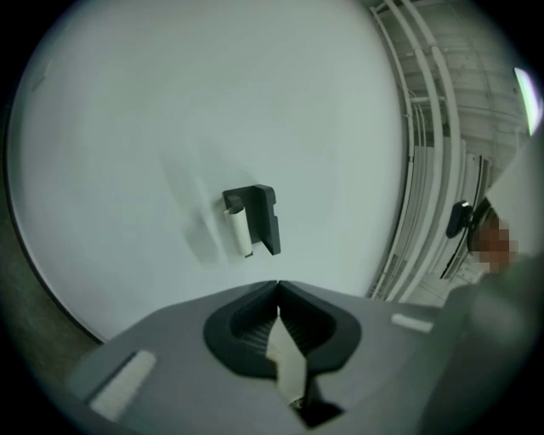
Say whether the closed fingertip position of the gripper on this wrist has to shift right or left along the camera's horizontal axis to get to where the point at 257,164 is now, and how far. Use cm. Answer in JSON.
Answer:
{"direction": "left", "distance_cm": 4.7}

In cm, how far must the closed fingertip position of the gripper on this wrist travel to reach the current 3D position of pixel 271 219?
17.3

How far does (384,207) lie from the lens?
2.055 ft

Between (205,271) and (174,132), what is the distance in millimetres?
362

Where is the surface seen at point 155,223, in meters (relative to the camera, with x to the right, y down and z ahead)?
(-0.282, 0.013, 0.244)

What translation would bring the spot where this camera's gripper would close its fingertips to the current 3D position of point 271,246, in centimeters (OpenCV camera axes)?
(-1.1, 1.7, 19.2)

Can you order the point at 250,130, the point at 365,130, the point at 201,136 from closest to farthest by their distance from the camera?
the point at 201,136 < the point at 250,130 < the point at 365,130

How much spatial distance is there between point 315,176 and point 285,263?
30.4 centimetres

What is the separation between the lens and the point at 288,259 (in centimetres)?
42.0

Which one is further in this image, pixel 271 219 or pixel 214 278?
pixel 214 278

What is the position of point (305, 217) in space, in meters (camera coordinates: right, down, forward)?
(0.104, 0.001, 0.403)

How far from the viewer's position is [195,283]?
32.1cm

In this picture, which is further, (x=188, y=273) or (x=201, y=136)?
(x=188, y=273)

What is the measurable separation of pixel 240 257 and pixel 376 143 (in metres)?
0.75

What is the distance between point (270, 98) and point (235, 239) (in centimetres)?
36.3

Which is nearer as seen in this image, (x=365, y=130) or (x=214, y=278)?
(x=214, y=278)

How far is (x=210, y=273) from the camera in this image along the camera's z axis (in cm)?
33.2

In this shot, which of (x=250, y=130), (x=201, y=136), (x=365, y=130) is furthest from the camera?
(x=365, y=130)

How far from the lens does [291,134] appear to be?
0.31 meters

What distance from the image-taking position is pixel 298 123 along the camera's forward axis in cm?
31.1

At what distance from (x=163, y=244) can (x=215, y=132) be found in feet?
0.98

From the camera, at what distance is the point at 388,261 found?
38.22 inches

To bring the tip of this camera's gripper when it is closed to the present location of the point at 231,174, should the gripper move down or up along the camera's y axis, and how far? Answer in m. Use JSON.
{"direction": "up", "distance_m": 0.156}

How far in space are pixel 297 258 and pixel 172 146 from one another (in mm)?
485

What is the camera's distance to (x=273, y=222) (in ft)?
0.91

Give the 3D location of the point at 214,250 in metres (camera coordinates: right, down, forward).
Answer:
(-0.156, 0.088, 0.321)

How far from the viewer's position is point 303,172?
1.172ft
